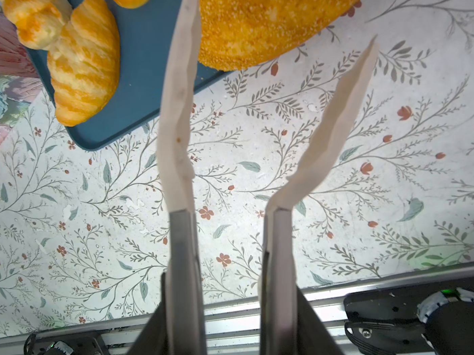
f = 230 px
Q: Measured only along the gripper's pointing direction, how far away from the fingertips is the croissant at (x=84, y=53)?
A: 0.196 m
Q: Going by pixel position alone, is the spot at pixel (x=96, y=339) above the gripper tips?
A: no
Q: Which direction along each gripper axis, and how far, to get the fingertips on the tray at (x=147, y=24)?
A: 0.094 m to the left; 0.105 m up; 0.226 m forward
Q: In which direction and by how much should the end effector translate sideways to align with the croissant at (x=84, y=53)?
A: 0.153 m to the left
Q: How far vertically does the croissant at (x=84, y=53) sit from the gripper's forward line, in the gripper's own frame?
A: 0.079 m up
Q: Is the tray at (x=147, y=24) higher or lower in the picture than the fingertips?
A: higher
